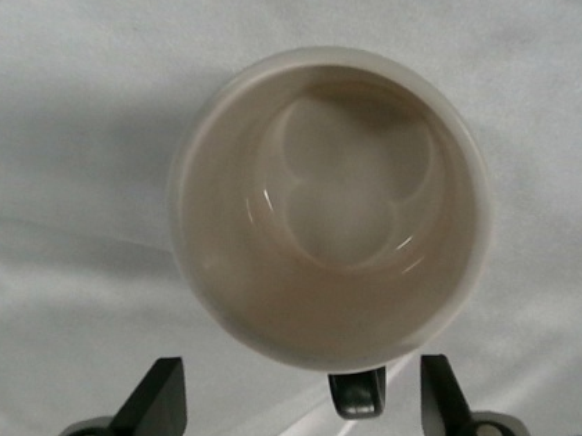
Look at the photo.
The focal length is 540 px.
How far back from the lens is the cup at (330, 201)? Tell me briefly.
It's roughly 223 mm from the lens.

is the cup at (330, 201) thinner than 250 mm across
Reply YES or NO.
YES

